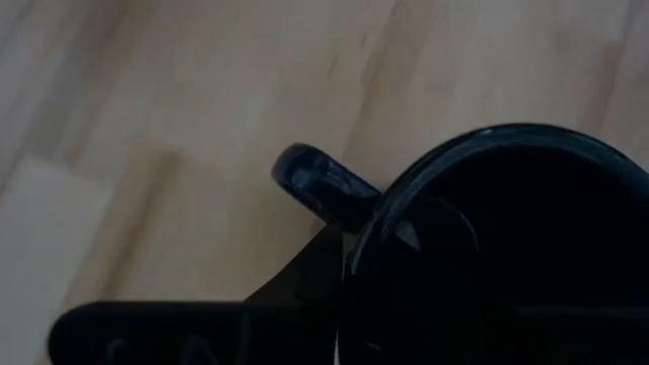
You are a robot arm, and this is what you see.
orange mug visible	no
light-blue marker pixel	not in view
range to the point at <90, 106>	0.151 meters
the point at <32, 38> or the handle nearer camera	the handle
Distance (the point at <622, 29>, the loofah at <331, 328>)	not visible
